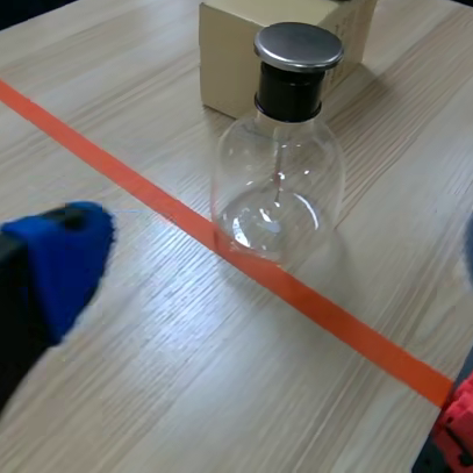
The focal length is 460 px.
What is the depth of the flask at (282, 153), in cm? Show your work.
True size ~ 15.8 cm
Edge pixels: (265, 257), (304, 24)
Size in the image = sqrt((304 - 265)**2 + (257 - 24)**2) = 236 px
Depth = focal length * true size / size in the image = 460 * 15.8 / 236 = 30.8 cm
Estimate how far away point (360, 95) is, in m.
0.474
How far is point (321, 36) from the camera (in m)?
0.250
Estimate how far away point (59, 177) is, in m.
0.378
